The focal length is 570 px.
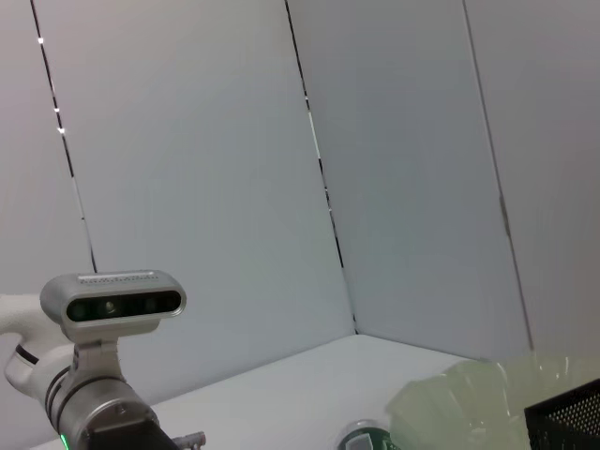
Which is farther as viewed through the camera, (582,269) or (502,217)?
(502,217)

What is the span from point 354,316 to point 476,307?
0.33 meters

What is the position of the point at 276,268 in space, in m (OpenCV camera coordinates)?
(-0.053, 0.074, 0.996)

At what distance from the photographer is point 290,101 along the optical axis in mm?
1022

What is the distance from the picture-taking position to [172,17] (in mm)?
943

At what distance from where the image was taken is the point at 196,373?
0.93 meters

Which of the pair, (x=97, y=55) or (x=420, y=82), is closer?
(x=420, y=82)

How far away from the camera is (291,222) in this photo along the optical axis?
1012 millimetres

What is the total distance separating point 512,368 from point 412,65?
16.09 inches

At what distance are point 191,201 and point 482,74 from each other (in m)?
0.50

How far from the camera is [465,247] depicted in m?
0.74

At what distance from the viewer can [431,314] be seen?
2.737 ft

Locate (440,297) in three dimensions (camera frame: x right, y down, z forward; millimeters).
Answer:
(190, 101, 807)

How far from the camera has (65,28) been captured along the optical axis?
34.41 inches

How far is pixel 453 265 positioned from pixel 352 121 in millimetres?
297

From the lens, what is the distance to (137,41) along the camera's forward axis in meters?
0.92

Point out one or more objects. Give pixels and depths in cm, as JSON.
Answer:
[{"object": "fruit plate", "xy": [487, 404], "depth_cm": 54.4}]

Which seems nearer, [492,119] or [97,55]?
[492,119]
